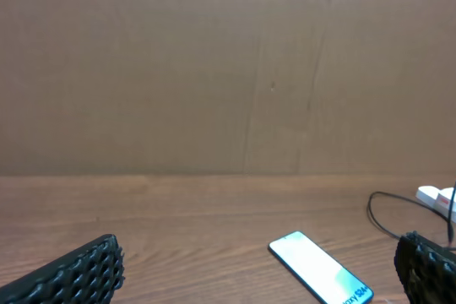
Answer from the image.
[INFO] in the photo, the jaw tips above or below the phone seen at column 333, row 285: above
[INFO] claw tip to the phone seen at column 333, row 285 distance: 35.6 centimeters
